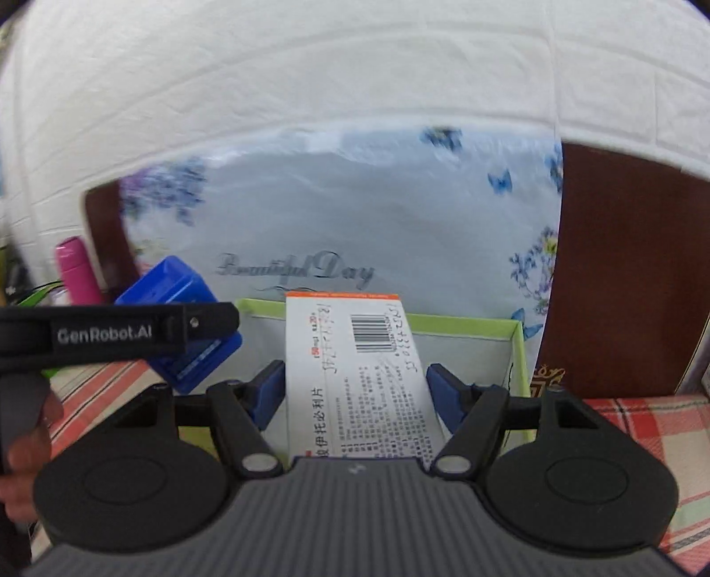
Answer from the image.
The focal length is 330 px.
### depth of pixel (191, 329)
12.7cm

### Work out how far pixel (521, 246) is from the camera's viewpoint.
23.5cm

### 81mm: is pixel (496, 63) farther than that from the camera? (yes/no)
Yes

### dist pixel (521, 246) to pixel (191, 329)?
23.2cm

